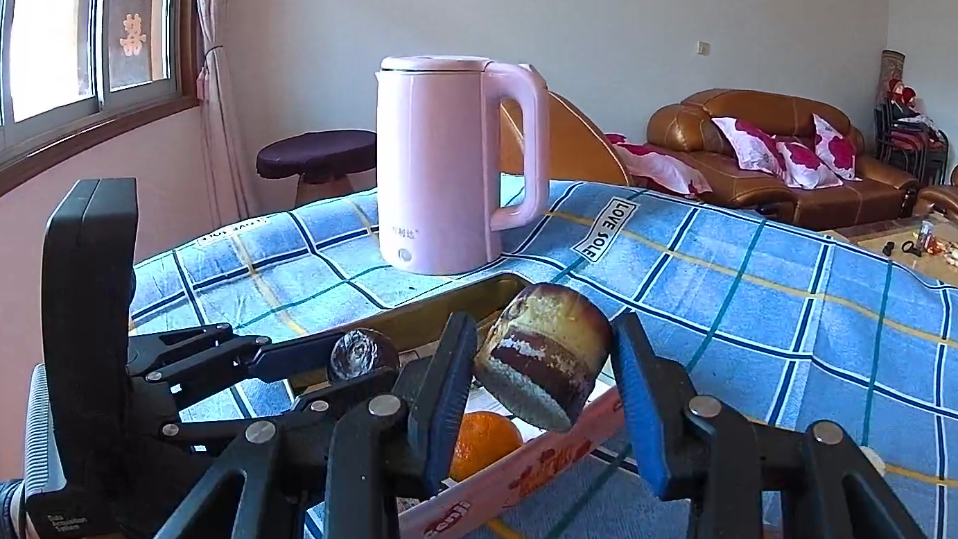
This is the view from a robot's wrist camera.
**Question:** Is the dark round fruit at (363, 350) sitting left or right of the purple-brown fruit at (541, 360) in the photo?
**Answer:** Left.

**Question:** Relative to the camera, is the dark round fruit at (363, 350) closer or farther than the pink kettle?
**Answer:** Closer.

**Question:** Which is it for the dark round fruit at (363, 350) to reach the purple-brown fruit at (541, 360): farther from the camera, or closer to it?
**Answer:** Closer.

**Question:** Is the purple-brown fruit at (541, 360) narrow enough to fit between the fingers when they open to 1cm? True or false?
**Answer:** False.

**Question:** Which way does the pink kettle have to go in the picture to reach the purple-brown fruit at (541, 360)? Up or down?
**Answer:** Down.

